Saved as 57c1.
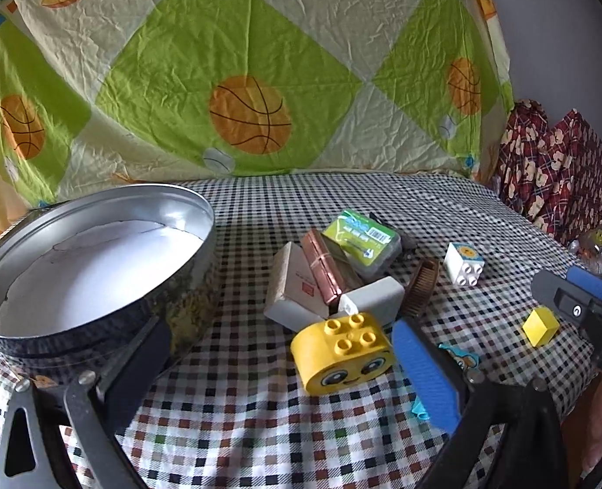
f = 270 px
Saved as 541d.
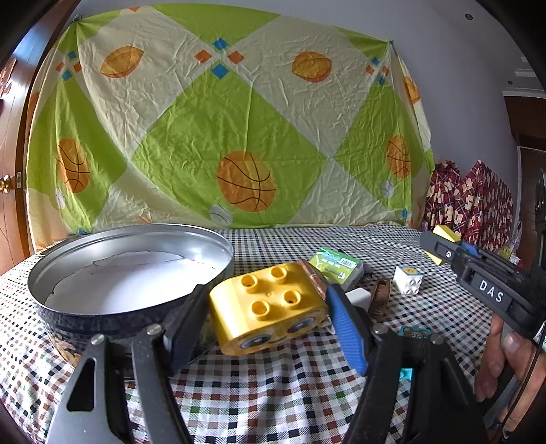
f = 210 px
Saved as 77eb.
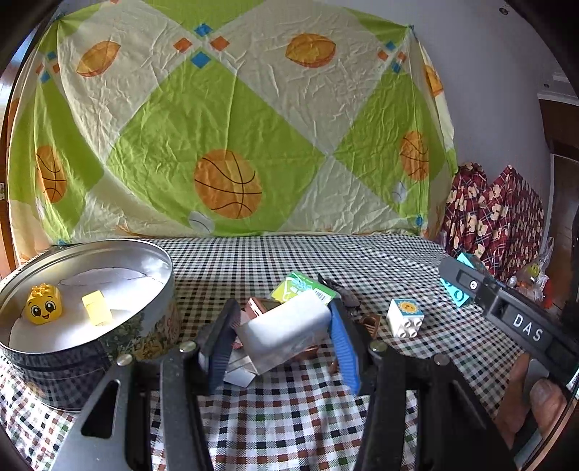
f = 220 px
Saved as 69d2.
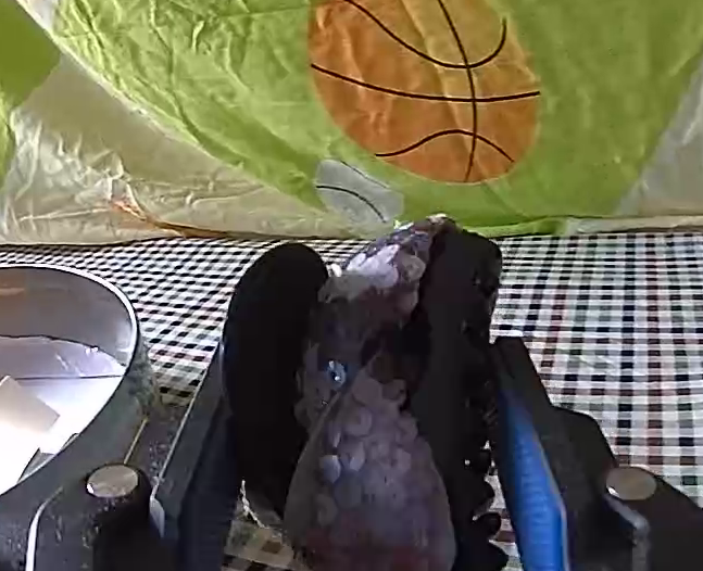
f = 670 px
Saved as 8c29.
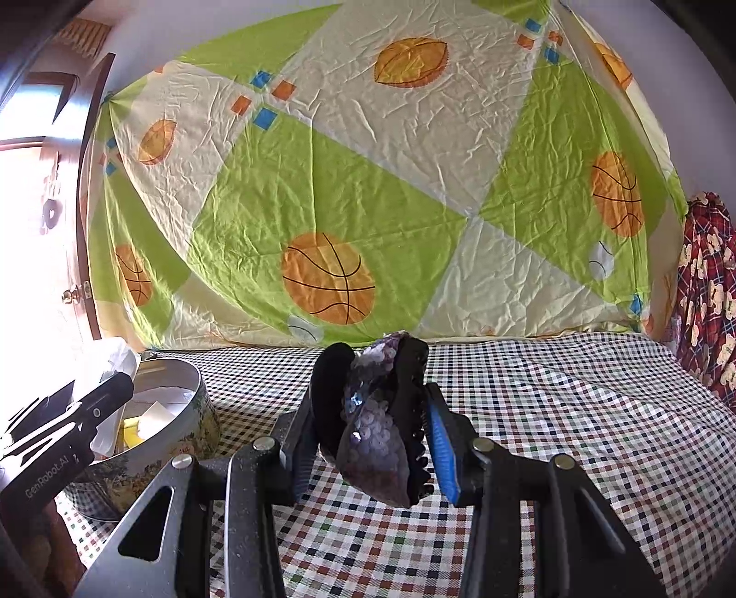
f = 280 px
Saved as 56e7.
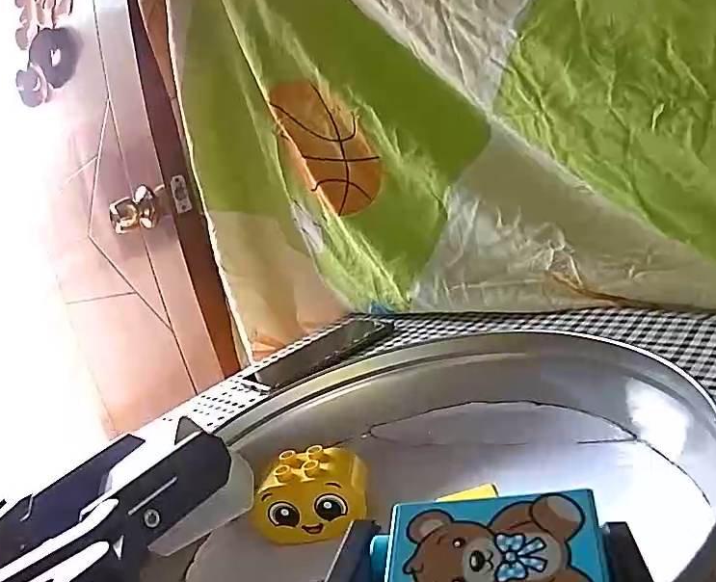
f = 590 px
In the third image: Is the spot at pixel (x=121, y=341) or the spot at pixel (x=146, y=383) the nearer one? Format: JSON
{"value": "spot at pixel (x=146, y=383)"}

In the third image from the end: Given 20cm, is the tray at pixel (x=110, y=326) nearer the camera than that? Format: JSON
{"value": false}

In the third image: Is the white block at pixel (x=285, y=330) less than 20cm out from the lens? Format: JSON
{"value": true}

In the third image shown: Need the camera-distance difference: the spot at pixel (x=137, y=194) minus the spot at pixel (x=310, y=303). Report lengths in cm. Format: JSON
{"value_cm": 31.5}

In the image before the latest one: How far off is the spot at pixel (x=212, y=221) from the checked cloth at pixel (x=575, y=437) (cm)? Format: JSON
{"value_cm": 62.8}

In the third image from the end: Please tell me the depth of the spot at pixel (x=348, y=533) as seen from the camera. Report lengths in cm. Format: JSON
{"value_cm": 9.4}

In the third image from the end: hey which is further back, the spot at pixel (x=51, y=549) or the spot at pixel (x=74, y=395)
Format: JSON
{"value": "spot at pixel (x=74, y=395)"}

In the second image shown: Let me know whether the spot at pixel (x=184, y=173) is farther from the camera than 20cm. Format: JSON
{"value": true}

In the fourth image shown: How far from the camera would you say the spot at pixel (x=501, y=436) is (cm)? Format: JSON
{"value_cm": 10.2}

